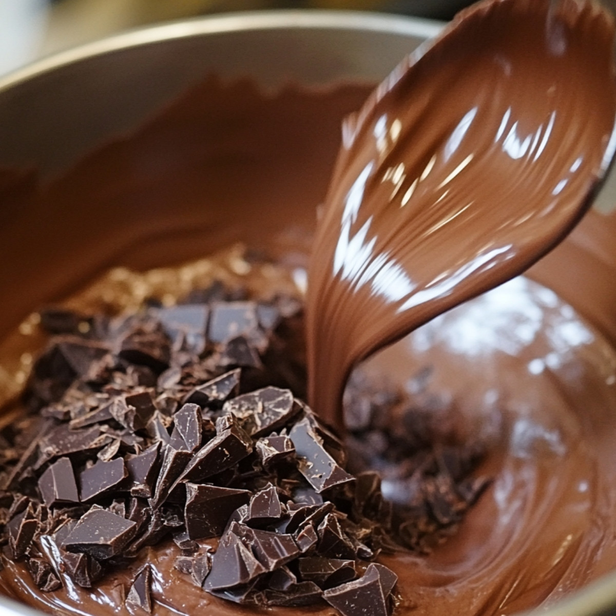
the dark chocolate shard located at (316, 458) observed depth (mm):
292
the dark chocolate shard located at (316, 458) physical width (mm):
9
